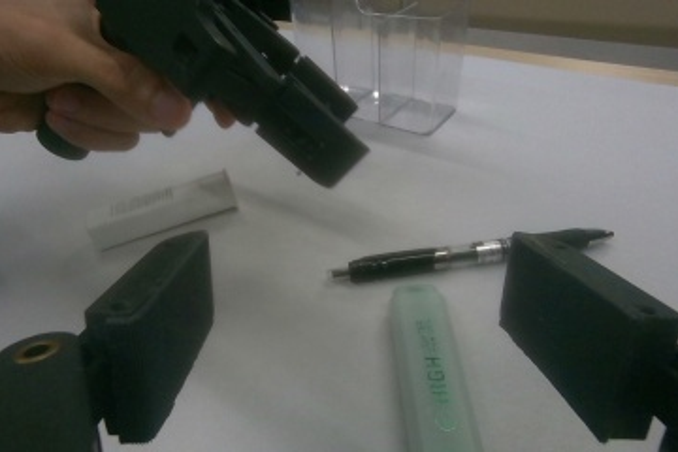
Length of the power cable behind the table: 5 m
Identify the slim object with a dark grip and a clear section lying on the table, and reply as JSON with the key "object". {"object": "pen"}
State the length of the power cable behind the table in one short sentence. The power cable behind the table is 5 m long.
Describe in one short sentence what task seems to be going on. Grippers seem to be getting used to pick up or sort small stationery items on a white table.
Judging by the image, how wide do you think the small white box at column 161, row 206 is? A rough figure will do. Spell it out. twenty-four millimetres
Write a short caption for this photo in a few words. Grippers above stationery on a white table
